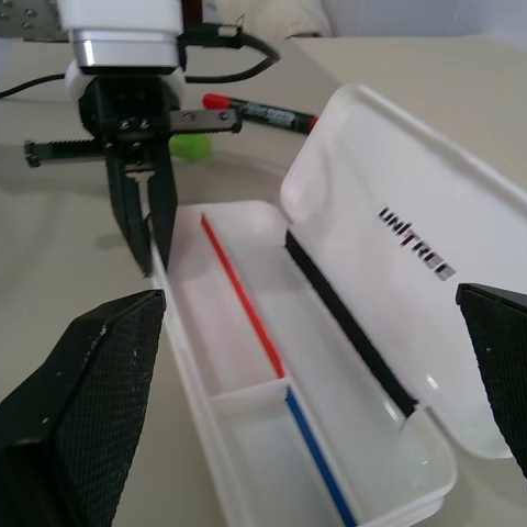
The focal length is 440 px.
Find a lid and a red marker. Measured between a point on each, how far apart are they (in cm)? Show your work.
Lid: pixel (400, 216), depth ≈ 19.9 cm
Red marker: pixel (280, 118), depth ≈ 40.3 cm
Offset in the image plane ≈ 12.6 cm
Depth offset = 40.3 - 19.9 = 20.4 cm
Straight-line distance = √(offset in the image plane² + depth offset²) = √(12.6² + 20.4²) = 24.0 cm
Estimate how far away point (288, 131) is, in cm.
41.2
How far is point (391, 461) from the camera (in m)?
0.179
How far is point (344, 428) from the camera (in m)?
0.191
